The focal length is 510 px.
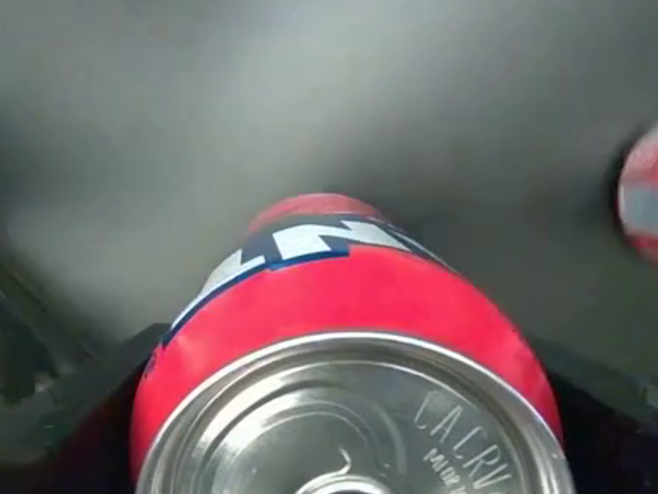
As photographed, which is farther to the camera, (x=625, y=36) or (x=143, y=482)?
(x=625, y=36)

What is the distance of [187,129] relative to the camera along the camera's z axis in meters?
0.238

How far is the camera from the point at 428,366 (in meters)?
0.064

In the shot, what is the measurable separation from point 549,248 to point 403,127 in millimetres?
84

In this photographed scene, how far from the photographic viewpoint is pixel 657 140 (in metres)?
0.205

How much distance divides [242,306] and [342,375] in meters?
0.017

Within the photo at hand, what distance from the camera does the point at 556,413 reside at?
7.3cm

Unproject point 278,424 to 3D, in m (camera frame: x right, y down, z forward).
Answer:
(-0.007, 0.022, 0.063)

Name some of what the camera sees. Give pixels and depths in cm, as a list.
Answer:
- red soda can (337, 300): 6.8 cm

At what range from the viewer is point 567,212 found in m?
0.234

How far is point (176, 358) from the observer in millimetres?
69

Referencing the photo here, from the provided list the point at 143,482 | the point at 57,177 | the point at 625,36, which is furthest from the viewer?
the point at 57,177

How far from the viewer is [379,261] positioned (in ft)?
0.248

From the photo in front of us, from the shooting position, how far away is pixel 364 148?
0.769ft

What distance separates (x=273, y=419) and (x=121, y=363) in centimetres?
3.3

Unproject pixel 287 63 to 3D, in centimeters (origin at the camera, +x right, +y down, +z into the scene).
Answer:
(-1.9, -8.3, 23.0)

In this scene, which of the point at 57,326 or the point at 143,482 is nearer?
the point at 143,482

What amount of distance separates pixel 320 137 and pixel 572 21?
0.372 ft
